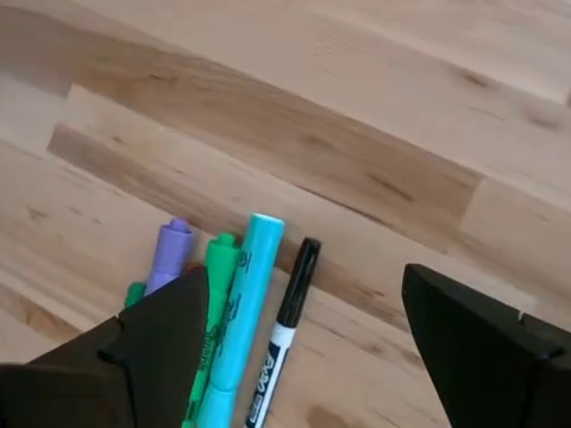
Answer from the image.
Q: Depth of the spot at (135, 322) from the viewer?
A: approx. 7 cm
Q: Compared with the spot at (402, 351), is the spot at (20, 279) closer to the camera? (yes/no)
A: no
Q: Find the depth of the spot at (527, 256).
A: approx. 19 cm
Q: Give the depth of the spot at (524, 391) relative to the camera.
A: approx. 6 cm
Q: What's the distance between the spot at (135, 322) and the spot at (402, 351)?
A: approx. 16 cm
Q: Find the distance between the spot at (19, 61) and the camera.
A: approx. 23 cm
